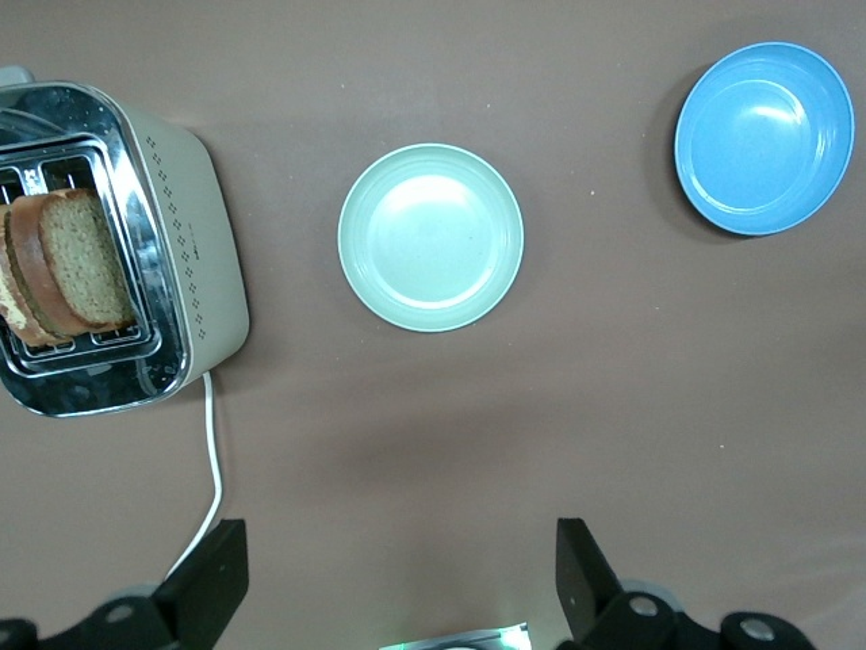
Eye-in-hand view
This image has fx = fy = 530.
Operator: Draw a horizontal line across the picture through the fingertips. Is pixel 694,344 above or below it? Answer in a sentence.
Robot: In the picture, pixel 694,344 is above the fingertips.
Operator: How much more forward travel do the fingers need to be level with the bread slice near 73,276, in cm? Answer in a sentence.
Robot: Projected onto the approach axis, the distance from the fingertips to the bread slice near 73,276 comes to 21.6 centimeters.
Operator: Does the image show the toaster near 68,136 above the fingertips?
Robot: Yes.
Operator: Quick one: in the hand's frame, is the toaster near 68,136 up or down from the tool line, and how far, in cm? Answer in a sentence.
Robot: In the tool frame, the vertical correction needed to align with the toaster near 68,136 is 18.4 centimeters up.
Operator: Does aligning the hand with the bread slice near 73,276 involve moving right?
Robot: no
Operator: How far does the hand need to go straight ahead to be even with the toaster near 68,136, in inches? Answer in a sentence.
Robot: The approach-axis offset between the TCP and the toaster near 68,136 is 9.1 inches.
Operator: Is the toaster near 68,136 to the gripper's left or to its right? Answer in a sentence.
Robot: From the hand's current position, the toaster near 68,136 is to the left.
